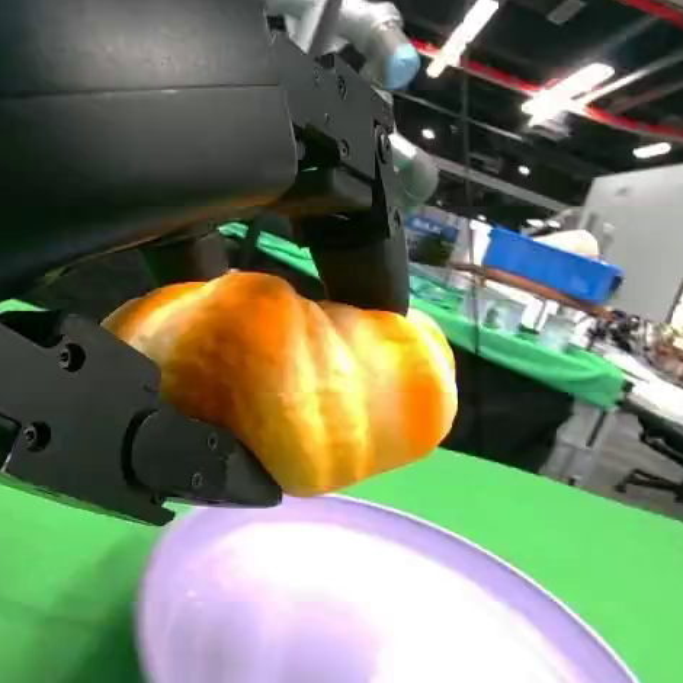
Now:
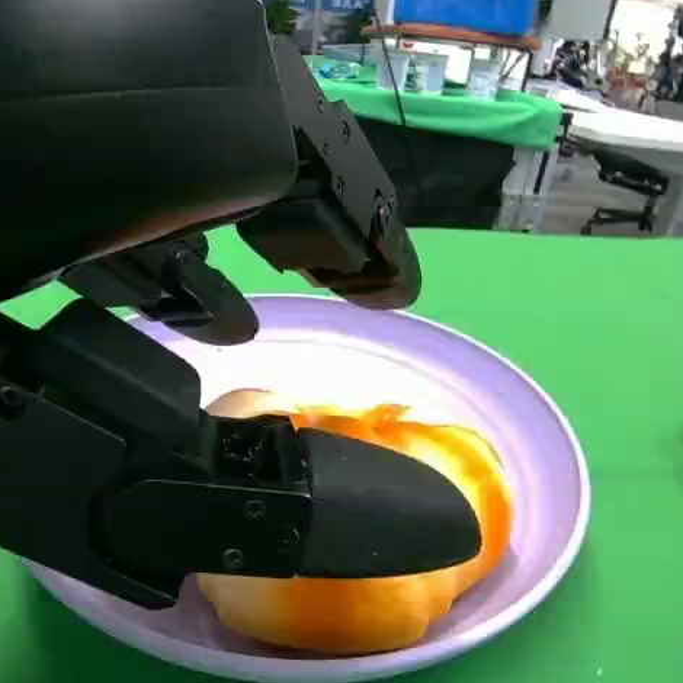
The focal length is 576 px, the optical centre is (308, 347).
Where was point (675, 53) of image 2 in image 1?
out of view
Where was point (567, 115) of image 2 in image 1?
[628, 383]
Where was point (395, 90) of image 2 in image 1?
[476, 323]
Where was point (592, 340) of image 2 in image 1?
[666, 629]
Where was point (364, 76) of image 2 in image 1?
[446, 301]
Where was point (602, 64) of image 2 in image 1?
[649, 333]
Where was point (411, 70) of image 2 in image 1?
[492, 308]
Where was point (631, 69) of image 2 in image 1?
[676, 343]
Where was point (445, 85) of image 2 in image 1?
[519, 328]
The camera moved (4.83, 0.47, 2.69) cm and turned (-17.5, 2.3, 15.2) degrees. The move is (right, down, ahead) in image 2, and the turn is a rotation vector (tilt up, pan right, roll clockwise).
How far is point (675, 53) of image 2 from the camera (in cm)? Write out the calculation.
In image 1: out of view, so can't triangulate
Depth ≈ 454.7 cm
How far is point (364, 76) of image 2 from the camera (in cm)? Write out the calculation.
In image 1: (446, 301)
Lens distortion: small
Corrected for the turn = (446, 301) rotated by (17.5, -2.3, -15.2) degrees = (390, 81)
Parallax in x = 390 − 364 = 26 px
Pixels from centre = 390 − 308 = 82 px
Depth = (focal length × move right − pixels from centre × move ahead) ÷ parallax = (576 × 4.83 − 82 × 2.69) ÷ 26 = (2782.08 − 220.58) ÷ 26 = 2561.5 ÷ 26 = 98.5 cm
